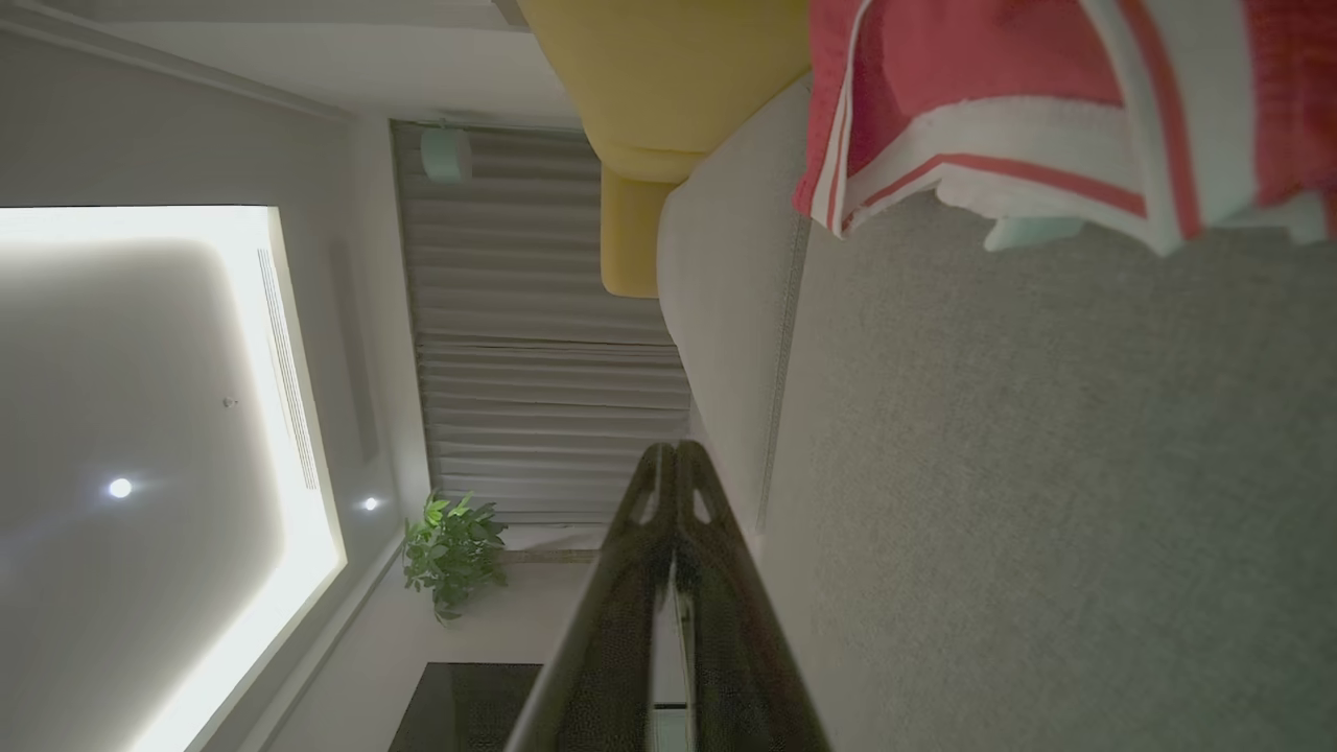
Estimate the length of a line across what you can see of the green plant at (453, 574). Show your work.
Real size ≈ 76.5 cm
Endpoints: (452, 620), (455, 502)
Size in the image = √((455 - 452)² + (620 - 502)²) = 118 px
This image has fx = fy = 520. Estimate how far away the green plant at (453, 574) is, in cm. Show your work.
Depth = focal length · real size / size in the image = 520 · 76.5 / 118 = 337.1 cm
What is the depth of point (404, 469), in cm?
400.1
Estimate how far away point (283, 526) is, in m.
2.94
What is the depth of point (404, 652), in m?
3.00
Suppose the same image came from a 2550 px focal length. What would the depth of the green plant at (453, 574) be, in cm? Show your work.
Depth = focal length · real size / size in the image = 2550 · 76.5 / 118 = 1653.2 cm
